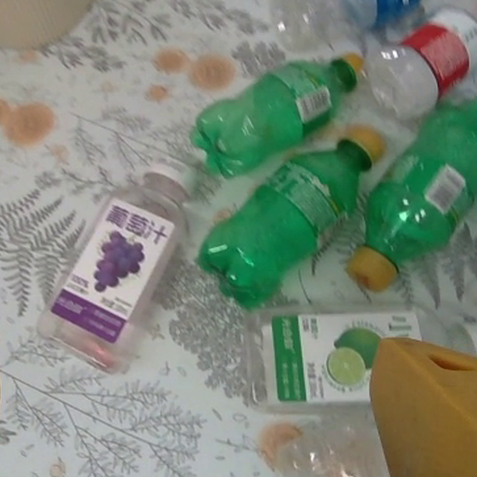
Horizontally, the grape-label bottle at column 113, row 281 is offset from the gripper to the left.
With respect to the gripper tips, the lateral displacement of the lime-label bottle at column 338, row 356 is ten centimetres to the right.
